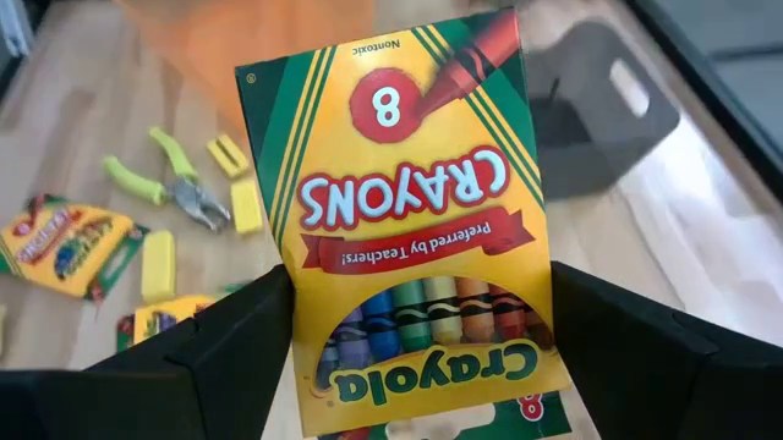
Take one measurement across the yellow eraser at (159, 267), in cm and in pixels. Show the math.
True size ≈ 2.4 cm
Edges: (142, 267), (174, 267)
Size in the image = 174 - 142 = 32 px
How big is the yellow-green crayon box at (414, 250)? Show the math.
True size ≈ 9.2 cm
Edges: (374, 38), (444, 409)
Size in the image = √((444 - 374)² + (409 - 38)²) = 378 px
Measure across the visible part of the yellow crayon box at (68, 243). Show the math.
True size ≈ 7.5 cm
Edges: (54, 289), (82, 204)
Size in the image = √((82 - 54)² + (289 - 204)²) = 89 px
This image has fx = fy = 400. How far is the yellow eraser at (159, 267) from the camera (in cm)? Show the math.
Distance = focal length · true size / size in the image = 400 · 2.4 / 32 = 30.0 cm
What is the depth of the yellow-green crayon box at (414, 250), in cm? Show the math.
Distance = focal length · true size / size in the image = 400 · 9.2 / 378 = 9.7 cm
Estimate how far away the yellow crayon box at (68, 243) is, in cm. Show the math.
Distance = focal length · true size / size in the image = 400 · 7.5 / 89 = 33.7 cm
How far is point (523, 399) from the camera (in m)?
0.101
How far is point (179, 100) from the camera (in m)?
0.418
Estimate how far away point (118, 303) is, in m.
0.305
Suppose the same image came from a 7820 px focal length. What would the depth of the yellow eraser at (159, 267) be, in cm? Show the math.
Distance = focal length · true size / size in the image = 7820 · 2.4 / 32 = 586.5 cm
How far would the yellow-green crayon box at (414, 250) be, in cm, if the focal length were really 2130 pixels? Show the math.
Distance = focal length · true size / size in the image = 2130 · 9.2 / 378 = 51.8 cm
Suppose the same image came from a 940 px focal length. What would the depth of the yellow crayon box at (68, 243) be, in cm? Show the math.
Distance = focal length · true size / size in the image = 940 · 7.5 / 89 = 79.2 cm
